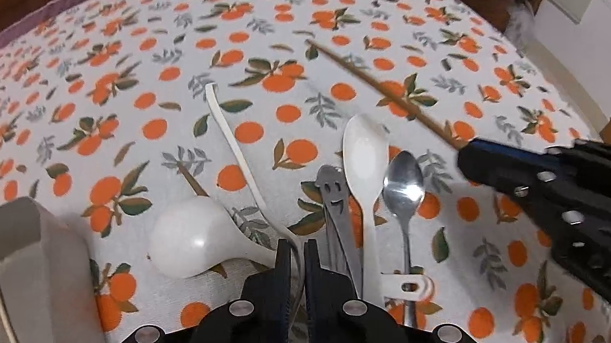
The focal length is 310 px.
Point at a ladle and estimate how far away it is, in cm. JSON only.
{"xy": [194, 240], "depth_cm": 15.4}
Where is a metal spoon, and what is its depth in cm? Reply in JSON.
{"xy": [404, 183], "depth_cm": 18.5}
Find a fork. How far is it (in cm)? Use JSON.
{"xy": [233, 148], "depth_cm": 21.5}
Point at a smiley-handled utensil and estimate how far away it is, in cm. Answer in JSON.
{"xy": [331, 191], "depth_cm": 19.6}
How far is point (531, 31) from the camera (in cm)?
113.2
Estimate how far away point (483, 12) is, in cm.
81.1
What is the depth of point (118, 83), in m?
0.254
